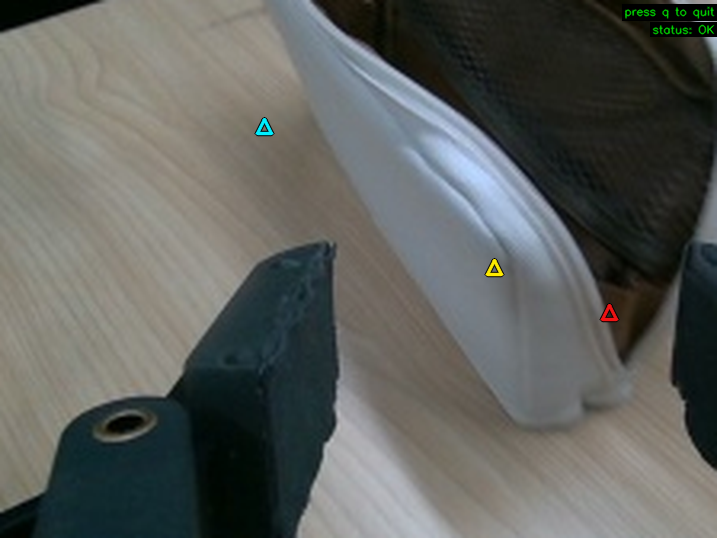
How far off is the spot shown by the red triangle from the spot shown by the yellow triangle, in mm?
About 45 mm

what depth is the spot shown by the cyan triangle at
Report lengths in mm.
About 343 mm

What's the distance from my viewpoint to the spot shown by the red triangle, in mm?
About 186 mm

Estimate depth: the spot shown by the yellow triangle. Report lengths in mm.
About 163 mm

